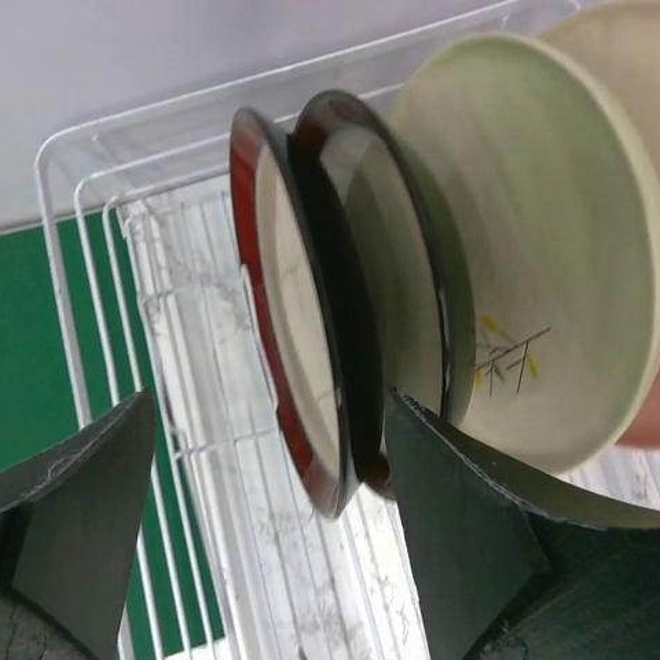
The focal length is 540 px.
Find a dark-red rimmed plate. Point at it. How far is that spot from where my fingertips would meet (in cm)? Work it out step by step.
Where the fingertips would meet: pixel (268, 406), depth ≈ 14.9 cm
Dark-red rimmed plate: pixel (404, 233), depth ≈ 21.8 cm
Ahead = object depth − fingertip depth = 21.8 − 14.9 = 6.9 cm
Right of the fingertips ≈ 5.4 cm
Down from the fingertips ≈ -6.1 cm
Distance = √(ahead² + right² + down²) = √(6.9² + 5.4² + (-6.1)²) = 10.7 cm
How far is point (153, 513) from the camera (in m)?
0.364
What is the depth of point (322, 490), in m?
0.283
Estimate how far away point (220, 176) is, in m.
0.409
